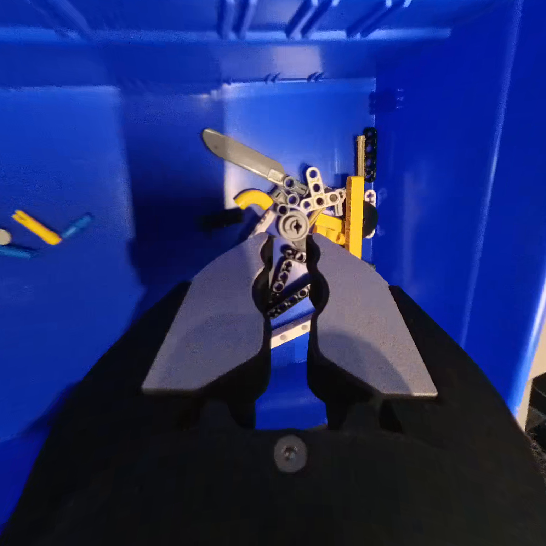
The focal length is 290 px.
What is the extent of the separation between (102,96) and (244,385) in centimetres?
14.3

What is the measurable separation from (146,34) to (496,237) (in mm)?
145

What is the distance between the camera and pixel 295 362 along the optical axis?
21.7 cm

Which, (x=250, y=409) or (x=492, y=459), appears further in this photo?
(x=250, y=409)

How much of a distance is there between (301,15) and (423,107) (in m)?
0.077

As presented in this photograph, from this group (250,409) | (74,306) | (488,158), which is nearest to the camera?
(488,158)

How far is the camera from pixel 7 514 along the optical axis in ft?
0.511

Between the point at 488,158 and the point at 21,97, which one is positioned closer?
the point at 488,158

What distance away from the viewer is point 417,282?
15.9cm

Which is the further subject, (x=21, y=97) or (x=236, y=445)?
(x=21, y=97)

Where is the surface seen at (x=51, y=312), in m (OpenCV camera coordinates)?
(-0.119, 0.020, 0.165)

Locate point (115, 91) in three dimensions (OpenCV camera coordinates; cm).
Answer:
(-7.2, -8.4, 13.2)

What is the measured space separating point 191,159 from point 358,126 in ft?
0.318

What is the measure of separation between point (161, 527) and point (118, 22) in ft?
0.386

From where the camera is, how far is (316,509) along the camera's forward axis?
46 millimetres

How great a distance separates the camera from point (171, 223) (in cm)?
16.0

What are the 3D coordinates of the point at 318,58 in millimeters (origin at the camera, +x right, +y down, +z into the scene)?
(20, -93, 115)

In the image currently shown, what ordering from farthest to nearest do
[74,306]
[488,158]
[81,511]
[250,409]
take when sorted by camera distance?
1. [250,409]
2. [74,306]
3. [488,158]
4. [81,511]

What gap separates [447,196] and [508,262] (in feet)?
0.128

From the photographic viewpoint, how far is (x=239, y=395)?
0.241 ft

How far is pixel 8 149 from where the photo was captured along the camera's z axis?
13.3cm

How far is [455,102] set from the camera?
0.110m

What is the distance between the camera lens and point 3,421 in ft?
0.602
